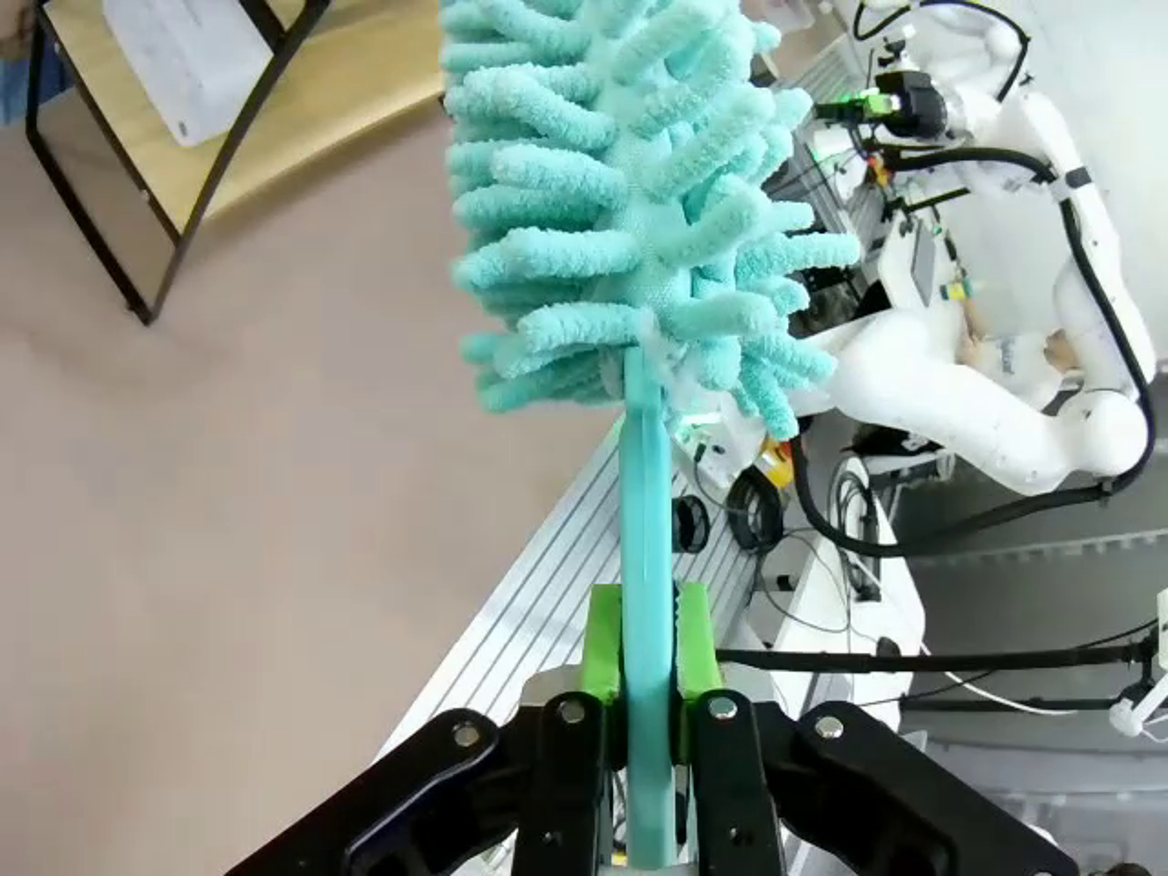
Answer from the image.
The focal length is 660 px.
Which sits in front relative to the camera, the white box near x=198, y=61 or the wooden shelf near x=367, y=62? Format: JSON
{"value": "white box"}
